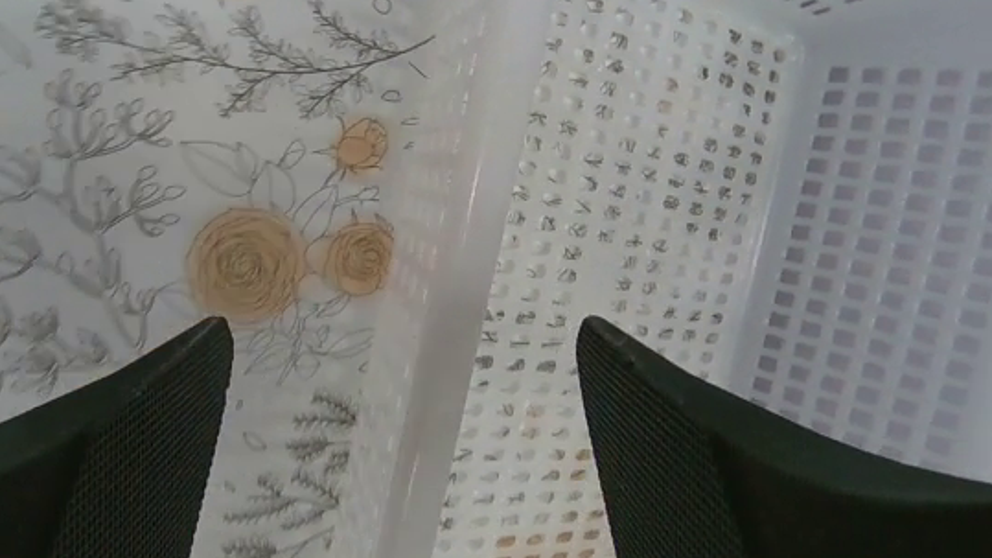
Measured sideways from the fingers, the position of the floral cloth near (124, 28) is 3.1 inches left.
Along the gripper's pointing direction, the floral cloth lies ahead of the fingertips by 3.6 inches.
